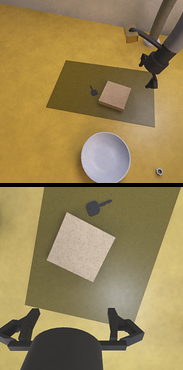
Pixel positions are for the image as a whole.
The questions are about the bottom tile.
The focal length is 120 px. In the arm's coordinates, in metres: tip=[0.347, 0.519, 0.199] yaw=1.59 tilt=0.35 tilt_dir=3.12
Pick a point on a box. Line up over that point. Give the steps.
Box: at (80, 247)
Going straight down, the gripper lands at: (80, 286)
Gap right in the picture: about 0.004 m
Gap up in the picture: about 0.091 m
Picture right, in the arm's axes = (cos(yaw), sin(yaw)) = (cos(1.59), sin(1.59)) = (-0.019, 1.000)
Picture up, in the arm's axes = (-sin(yaw), cos(yaw)) = (-1.000, -0.019)
Move = gap right * picture right + gap up * picture up = 0.004 * (-0.019, 1.000) + 0.091 * (-1.000, -0.019) = (-0.091, 0.002) m
Target = tip + move = (0.347, 0.519) + (-0.091, 0.002) = (0.256, 0.521) m
Distance to move = sqrt((-0.091)^2 + 0.002^2) = 0.091 m
Already lined up (within 0.02 m)? 0.091 >= 0.02, so no
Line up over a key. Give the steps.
Key: at (95, 207)
Going straight down, the gripper lands at: (80, 286)
Gap right in the picture: about 0.037 m
Gap up in the picture: about 0.178 m
Picture right, in the arm's axes = (cos(yaw), sin(yaw)) = (cos(1.59), sin(1.59)) = (-0.019, 1.000)
Picture up, in the arm's axes = (-sin(yaw), cos(yaw)) = (-1.000, -0.019)
Move = gap right * picture right + gap up * picture up = 0.037 * (-0.019, 1.000) + 0.178 * (-1.000, -0.019) = (-0.179, 0.034) m
Target = tip + move = (0.347, 0.519) + (-0.179, 0.034) = (0.168, 0.553) m
Distance to move = sqrt((-0.179)^2 + 0.034^2) = 0.182 m
Already lined up (within 0.02 m)? 0.182 >= 0.02, so no
